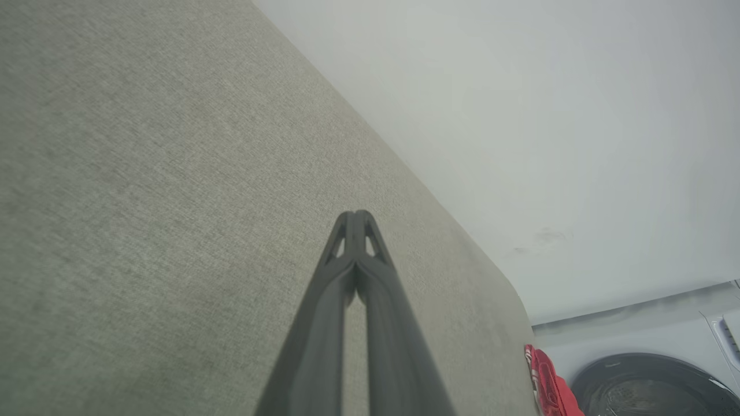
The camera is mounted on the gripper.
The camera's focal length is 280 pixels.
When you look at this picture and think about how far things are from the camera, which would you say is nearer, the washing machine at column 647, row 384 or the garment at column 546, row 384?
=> the garment
